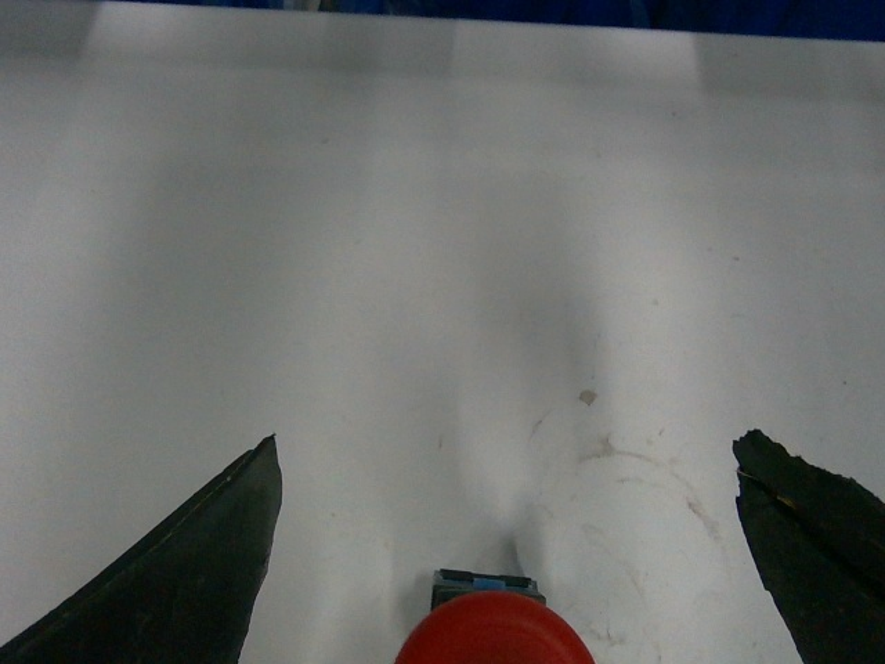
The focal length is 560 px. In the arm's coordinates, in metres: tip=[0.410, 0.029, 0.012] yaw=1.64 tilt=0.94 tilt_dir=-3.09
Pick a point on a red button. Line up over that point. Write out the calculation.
Red button: pixel (490, 625)
Where the gripper would land: (481, 515)
Gap right in the image: about -0.003 m
Gap up in the image: about -0.026 m
Image right, in the arm's axes = (cos(yaw), sin(yaw)) = (cos(1.64), sin(1.64)) = (-0.069, 0.998)
Image up, in the arm's axes = (-sin(yaw), cos(yaw)) = (-0.998, -0.069)
Move = gap right * image right + gap up * image up = -0.003 * (-0.069, 0.998) + (-0.026) * (-0.998, -0.069) = (0.026, -0.001) m
Target = tip + move = (0.410, 0.029) + (0.026, -0.001) = (0.436, 0.028) m
Distance to move = sqrt(0.026^2 + (-0.001)^2) = 0.026 m
Lined up before the move (within 0.02 m)? 0.026 >= 0.02, so no
